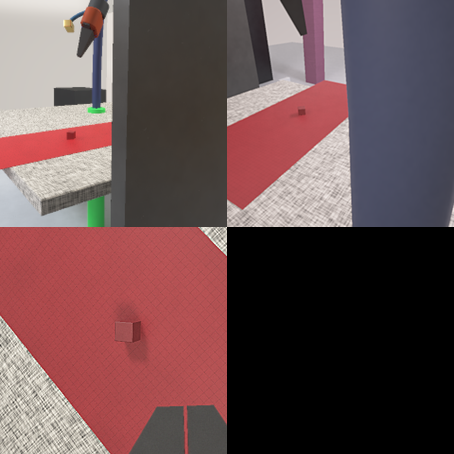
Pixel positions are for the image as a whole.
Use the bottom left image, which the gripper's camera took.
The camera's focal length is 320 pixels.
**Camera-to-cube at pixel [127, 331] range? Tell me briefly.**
358 millimeters.

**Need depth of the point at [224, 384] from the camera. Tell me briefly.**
Maybe 334 millimeters.

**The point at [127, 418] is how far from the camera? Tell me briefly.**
Maybe 398 millimeters.

